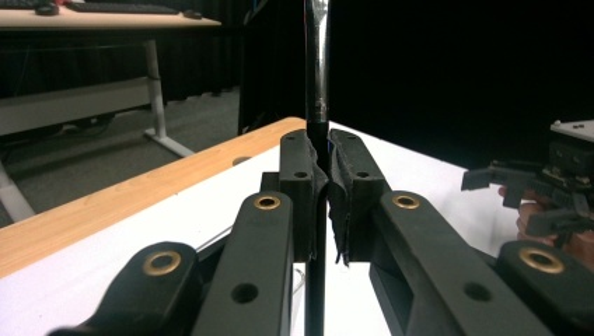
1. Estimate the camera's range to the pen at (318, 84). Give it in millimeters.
100 mm.
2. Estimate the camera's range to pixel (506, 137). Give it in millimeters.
801 mm.
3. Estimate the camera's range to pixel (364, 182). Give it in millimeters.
80 mm.
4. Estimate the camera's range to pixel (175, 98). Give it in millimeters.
2294 mm.
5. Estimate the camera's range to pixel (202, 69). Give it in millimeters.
2351 mm.
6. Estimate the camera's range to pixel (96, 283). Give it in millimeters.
274 mm.
